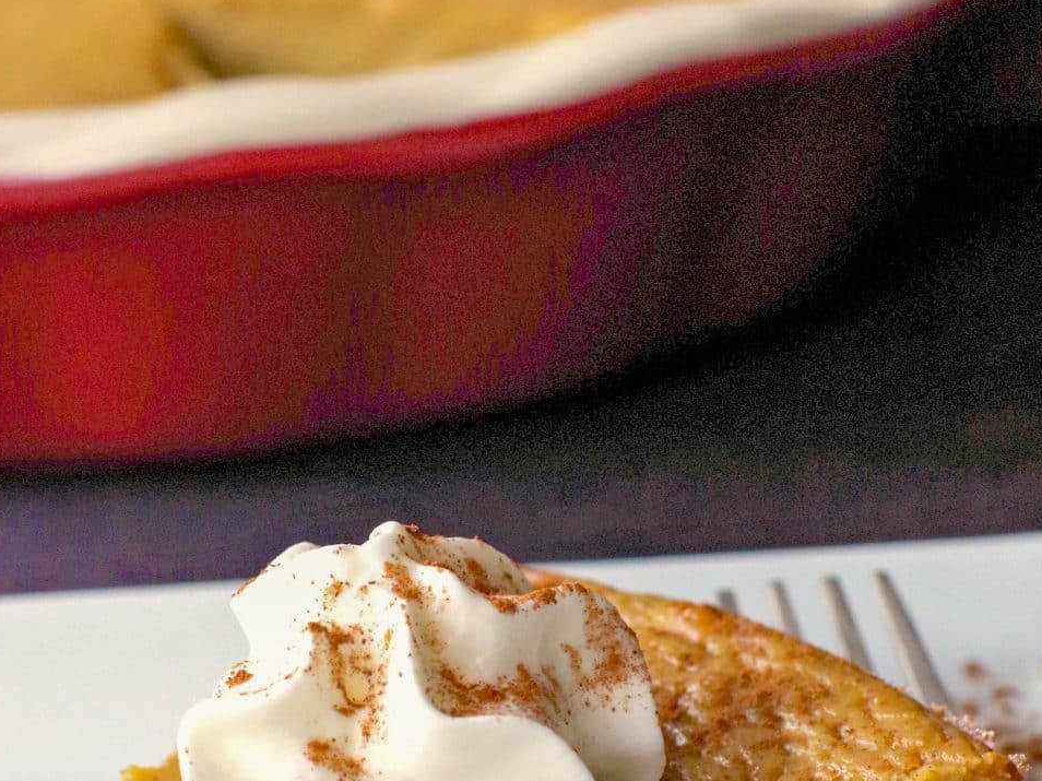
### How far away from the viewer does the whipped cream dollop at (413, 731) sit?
38.0 centimeters.

